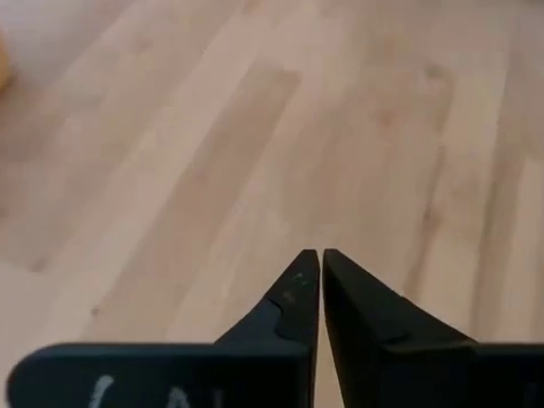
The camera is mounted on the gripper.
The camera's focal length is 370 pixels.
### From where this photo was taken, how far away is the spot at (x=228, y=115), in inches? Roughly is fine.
13 in

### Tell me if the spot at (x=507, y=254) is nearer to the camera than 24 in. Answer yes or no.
yes

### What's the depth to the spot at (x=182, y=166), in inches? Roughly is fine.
12 in

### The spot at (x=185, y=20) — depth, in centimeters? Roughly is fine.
37 cm

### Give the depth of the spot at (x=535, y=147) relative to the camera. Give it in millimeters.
327 mm

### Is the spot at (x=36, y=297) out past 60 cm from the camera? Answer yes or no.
no

